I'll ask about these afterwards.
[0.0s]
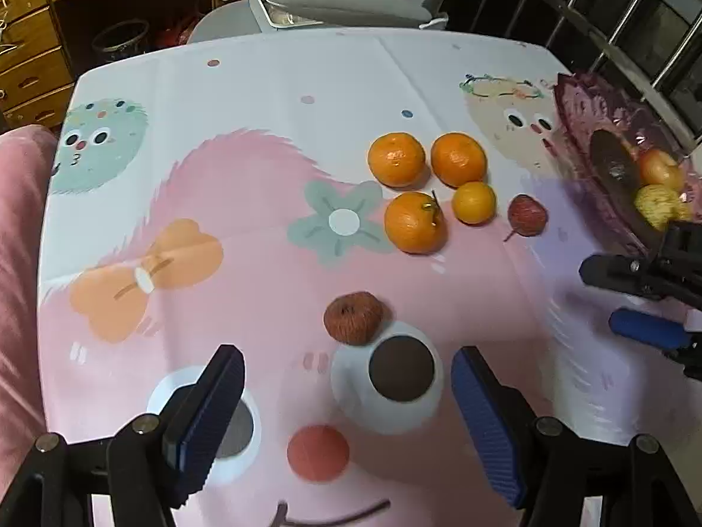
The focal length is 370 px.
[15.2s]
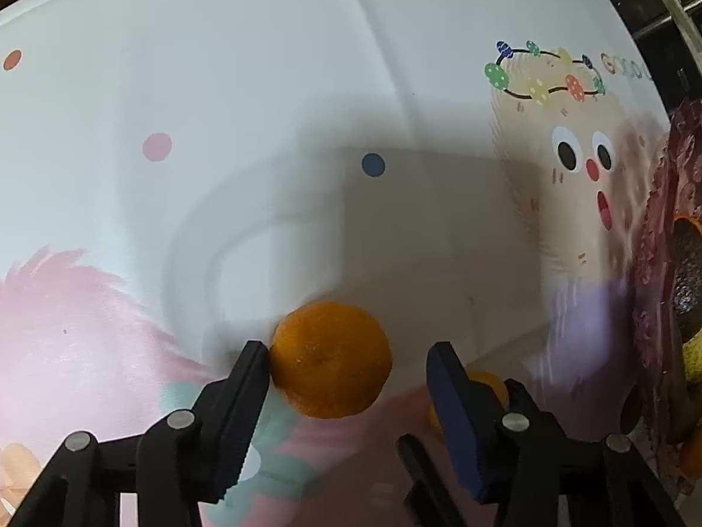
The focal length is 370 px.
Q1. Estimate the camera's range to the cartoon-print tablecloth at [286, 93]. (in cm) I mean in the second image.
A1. 14.4 cm

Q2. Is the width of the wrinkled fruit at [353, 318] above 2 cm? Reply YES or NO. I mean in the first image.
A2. YES

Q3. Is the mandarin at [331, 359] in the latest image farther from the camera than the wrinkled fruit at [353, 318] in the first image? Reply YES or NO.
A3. NO

